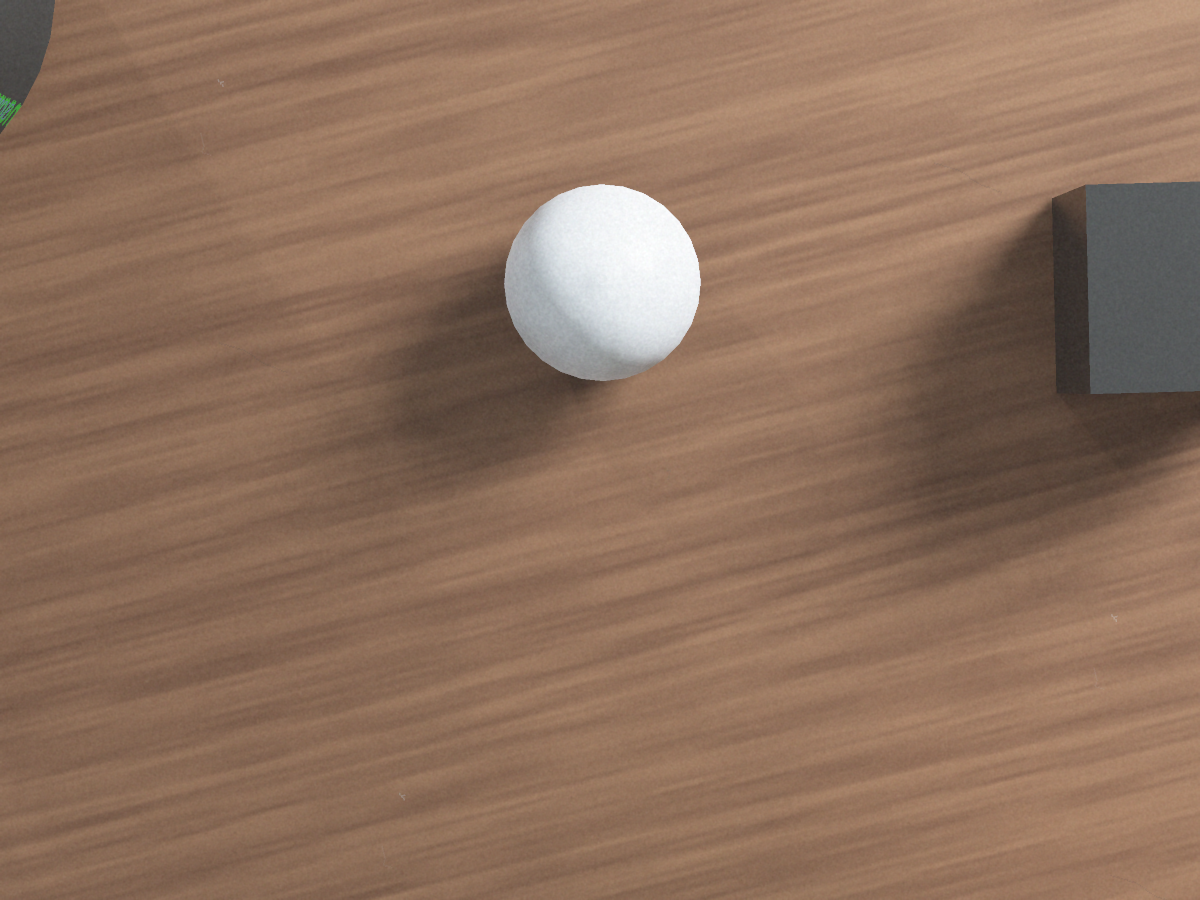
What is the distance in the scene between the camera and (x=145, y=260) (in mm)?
589

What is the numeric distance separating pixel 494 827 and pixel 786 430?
0.104m

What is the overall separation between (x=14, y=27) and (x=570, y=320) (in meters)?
0.123

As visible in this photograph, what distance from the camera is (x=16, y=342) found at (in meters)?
0.590

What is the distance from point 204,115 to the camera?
58.9cm

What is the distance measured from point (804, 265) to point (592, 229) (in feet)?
0.191

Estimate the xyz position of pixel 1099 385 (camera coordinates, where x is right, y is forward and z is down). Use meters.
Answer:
(0.098, 0.549, -0.013)

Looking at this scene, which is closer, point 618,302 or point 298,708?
point 618,302

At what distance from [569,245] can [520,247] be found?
0.013 meters

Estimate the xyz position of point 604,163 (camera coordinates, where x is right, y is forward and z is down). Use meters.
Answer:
(0.001, 0.589, -0.060)

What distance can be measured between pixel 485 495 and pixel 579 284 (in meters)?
0.062

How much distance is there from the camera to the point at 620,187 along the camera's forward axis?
1.855ft

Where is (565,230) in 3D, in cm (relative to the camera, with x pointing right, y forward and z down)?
(-0.7, 55.4, -4.3)

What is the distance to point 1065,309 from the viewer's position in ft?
1.889

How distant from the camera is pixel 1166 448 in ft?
1.937

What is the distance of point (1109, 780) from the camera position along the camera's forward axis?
59.2 centimetres

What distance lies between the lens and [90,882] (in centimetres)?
59.3

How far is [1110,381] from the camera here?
0.549 m

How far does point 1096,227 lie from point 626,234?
9.2 cm
